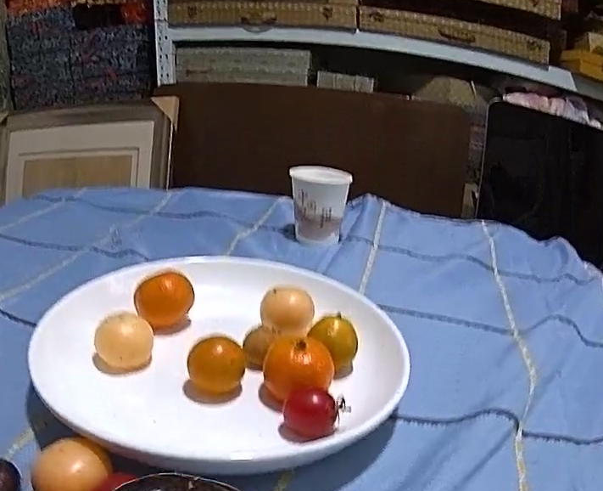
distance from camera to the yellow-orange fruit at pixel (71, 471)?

~22.3 cm

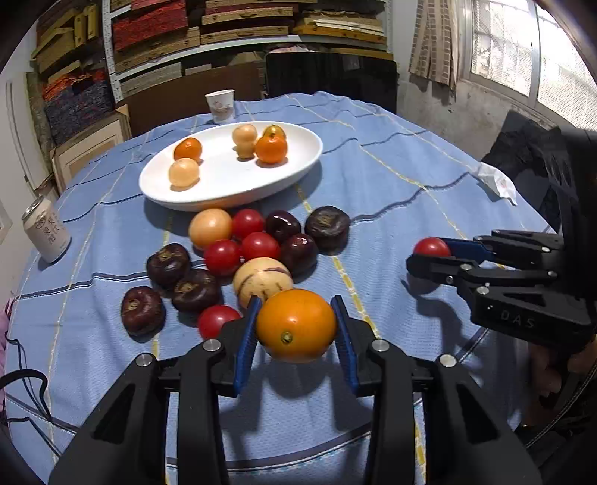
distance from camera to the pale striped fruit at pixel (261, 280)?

~14.1 cm

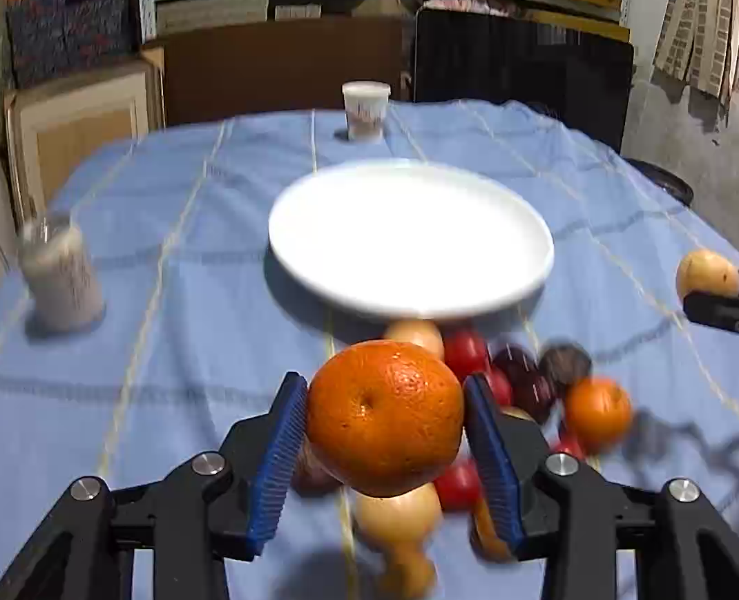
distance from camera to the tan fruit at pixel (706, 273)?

~17.0 cm

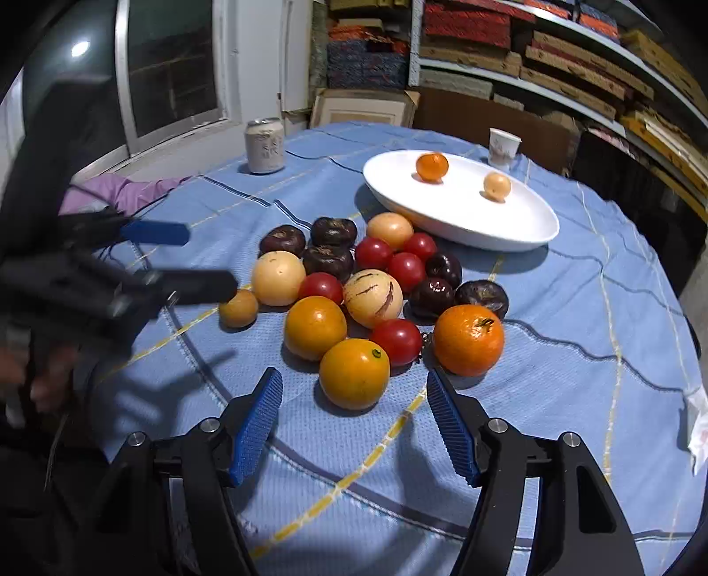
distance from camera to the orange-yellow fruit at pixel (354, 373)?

~12.6 cm

